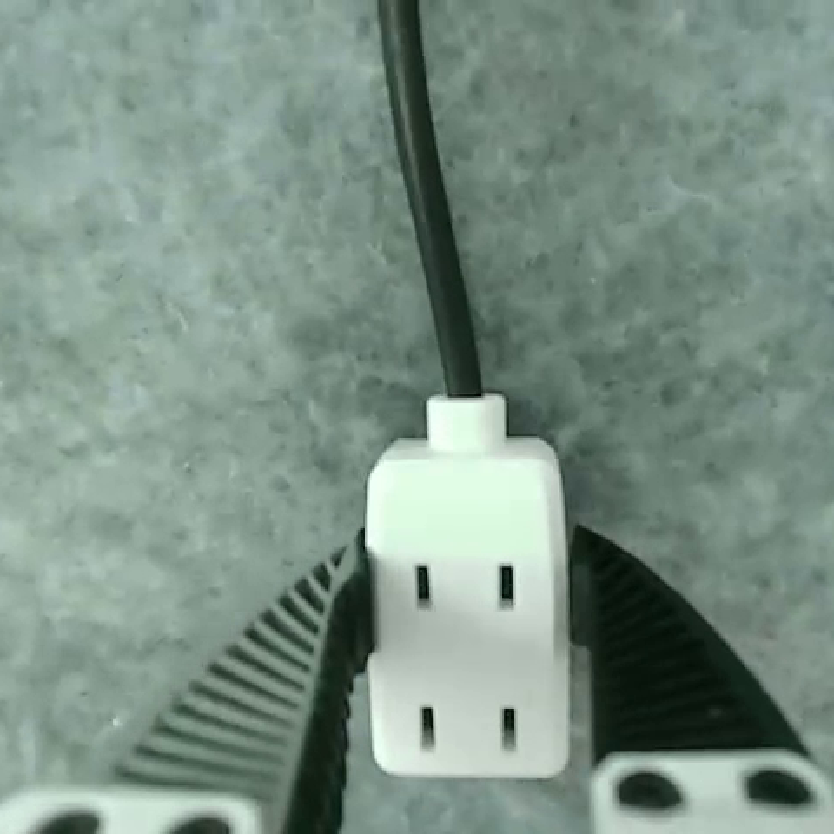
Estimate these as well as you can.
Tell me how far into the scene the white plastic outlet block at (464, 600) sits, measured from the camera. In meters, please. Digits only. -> 0.108
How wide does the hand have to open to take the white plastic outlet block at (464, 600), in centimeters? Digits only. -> 2.7
